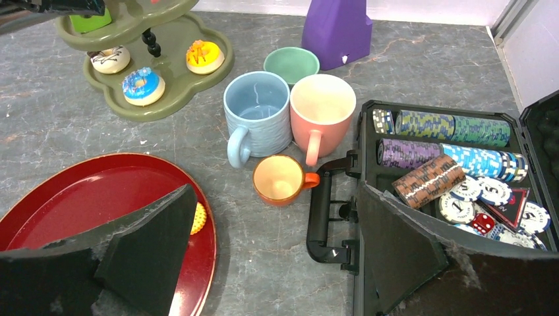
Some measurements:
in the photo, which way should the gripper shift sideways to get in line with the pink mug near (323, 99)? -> right
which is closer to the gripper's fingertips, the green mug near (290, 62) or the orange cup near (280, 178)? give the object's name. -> orange cup
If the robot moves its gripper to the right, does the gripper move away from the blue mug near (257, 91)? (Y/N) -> Y
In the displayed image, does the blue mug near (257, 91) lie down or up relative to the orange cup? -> up
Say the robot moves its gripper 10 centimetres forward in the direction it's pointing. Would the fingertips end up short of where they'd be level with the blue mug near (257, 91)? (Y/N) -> Y
